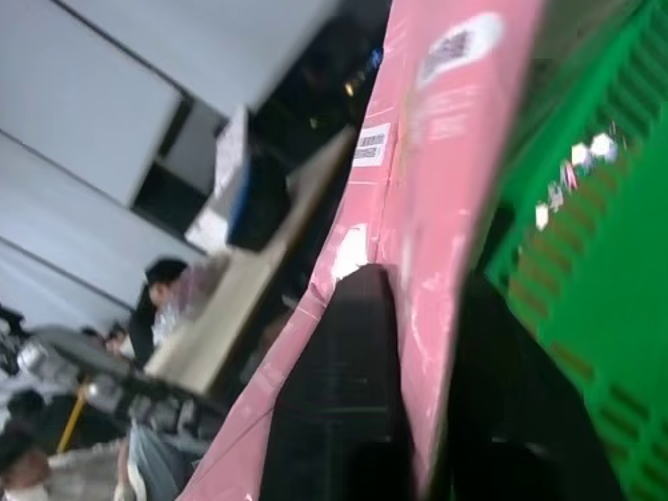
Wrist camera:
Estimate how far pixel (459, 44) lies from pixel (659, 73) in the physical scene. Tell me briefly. Straight-line distance, pixel (659, 73) to pixel (459, 44): 21.6 cm.
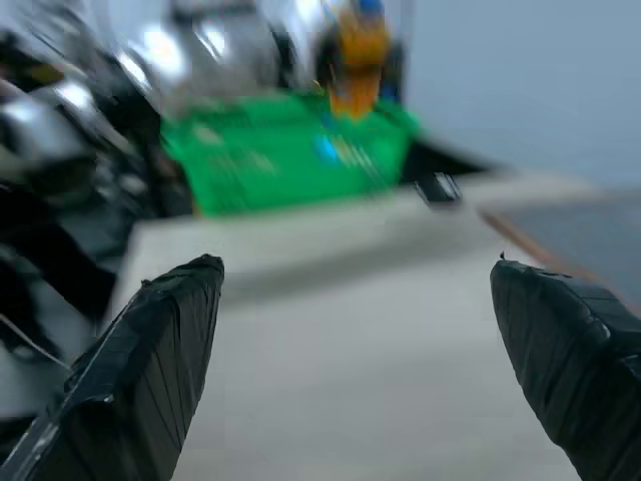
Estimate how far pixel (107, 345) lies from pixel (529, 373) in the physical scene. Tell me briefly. Straight-line distance, pixel (529, 373) to pixel (107, 345): 8.2 cm.
